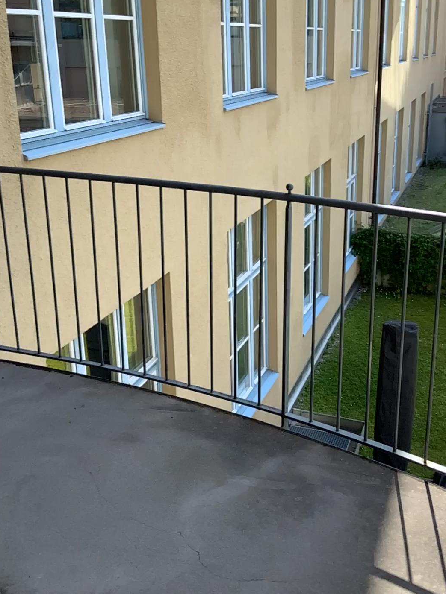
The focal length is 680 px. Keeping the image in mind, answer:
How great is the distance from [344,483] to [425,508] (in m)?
0.30

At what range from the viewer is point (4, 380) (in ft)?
11.3

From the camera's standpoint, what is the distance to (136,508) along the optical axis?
248cm

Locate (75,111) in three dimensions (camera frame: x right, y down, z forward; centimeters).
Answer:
(-99, -125, 458)

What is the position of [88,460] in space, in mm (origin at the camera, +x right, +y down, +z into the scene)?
(-528, 641, 2762)

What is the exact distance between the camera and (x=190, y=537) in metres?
2.33

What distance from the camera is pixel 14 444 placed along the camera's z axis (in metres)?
2.88

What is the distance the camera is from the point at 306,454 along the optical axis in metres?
2.75

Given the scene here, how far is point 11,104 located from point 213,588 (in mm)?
2838

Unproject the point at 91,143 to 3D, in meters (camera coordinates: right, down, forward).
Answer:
(-0.90, -1.05, 4.67)

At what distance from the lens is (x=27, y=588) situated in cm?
217

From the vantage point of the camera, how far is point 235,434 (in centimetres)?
291

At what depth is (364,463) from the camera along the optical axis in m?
2.68

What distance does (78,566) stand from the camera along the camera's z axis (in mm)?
2240
